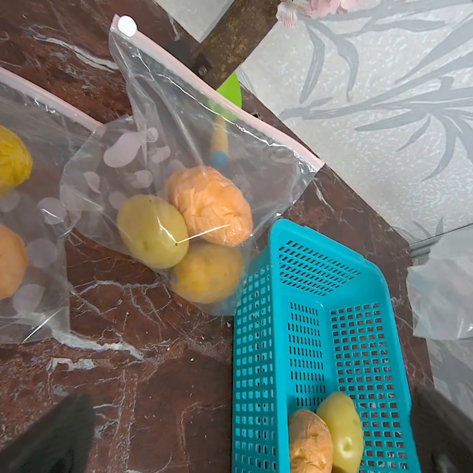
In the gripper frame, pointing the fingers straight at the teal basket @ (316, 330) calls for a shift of 10.2 cm right and 28.1 cm down.
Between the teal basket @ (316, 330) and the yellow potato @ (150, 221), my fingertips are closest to the yellow potato.
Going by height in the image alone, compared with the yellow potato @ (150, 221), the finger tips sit lower.
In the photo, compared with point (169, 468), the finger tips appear higher.
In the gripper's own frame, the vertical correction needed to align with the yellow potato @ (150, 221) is 3.6 cm down.
